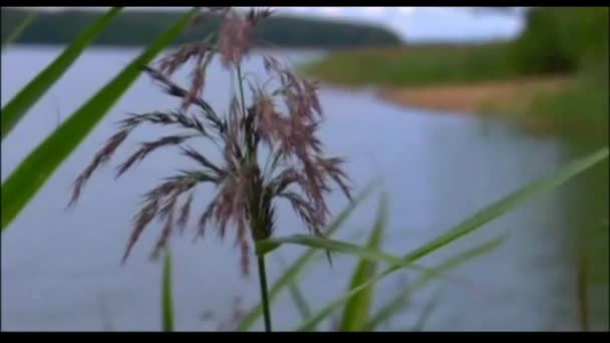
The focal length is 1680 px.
Input: how far away is the plant stem at (264, 293) from the camera in this shot
Output: Approx. 1.5 m.
Input: 3 m: is the reed plant at (236, 146) farther than that from the camera?
Output: No.
Input: I want to know how far the point at (218, 172) is from the camera.
Output: Approx. 1.5 m.
Input: What's the distance from my viewpoint to the point at (232, 170)?
Output: Approx. 1.5 m.
Input: From this vantage point, how far off is the point at (268, 127)?
Output: Approx. 1.4 m.
Input: Estimate the distance from the camera to the point at (176, 215).
Output: Approx. 1.5 m.
